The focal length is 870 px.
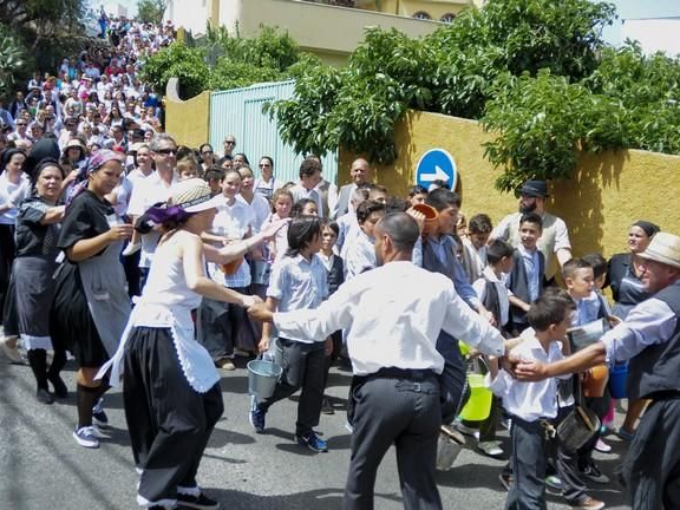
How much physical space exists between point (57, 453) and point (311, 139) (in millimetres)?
7213

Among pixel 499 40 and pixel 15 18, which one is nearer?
pixel 499 40

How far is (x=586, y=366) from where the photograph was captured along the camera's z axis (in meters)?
4.88

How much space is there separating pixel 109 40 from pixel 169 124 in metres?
15.2

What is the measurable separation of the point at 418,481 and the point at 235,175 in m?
5.17

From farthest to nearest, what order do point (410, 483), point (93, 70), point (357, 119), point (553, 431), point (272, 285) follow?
point (93, 70), point (357, 119), point (272, 285), point (553, 431), point (410, 483)

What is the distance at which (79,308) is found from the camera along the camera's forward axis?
248 inches

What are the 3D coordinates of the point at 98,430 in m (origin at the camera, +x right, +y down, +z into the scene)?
(-1.85, 1.34, 6.64)

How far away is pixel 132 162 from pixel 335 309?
8.35m

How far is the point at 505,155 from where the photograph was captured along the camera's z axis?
951 cm

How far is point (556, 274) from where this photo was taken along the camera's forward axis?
365 inches

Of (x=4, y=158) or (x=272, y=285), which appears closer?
(x=272, y=285)

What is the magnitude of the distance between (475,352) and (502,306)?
0.63 metres

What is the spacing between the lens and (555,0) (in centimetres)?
1183

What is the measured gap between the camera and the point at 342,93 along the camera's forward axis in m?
12.0

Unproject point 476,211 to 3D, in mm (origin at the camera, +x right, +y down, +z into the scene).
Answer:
(1664, -526, 10570)

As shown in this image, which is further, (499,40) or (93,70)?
(93,70)

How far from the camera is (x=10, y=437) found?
6414 millimetres

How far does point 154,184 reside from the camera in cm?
903

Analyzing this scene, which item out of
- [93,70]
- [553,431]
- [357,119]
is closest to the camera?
[553,431]

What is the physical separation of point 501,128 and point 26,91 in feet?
70.9

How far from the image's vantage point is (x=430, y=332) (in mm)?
4463

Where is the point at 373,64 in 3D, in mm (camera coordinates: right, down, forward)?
(456, -2583, 11740)
